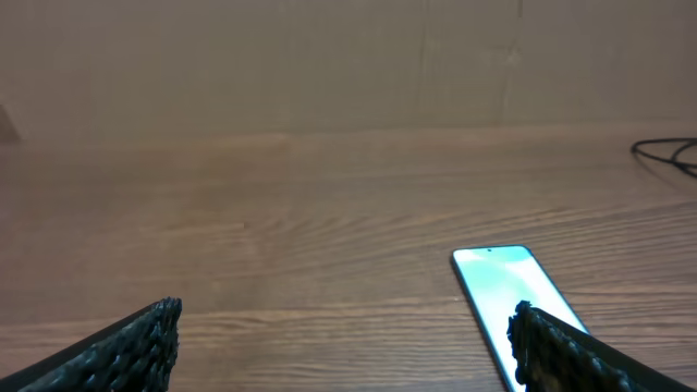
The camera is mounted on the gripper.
Projected onto the approach axis, the distance from the fingertips to the phone at x=504, y=286 comes to 16.4 cm.
The lateral correction needed for the phone at x=504, y=286 is to the right.
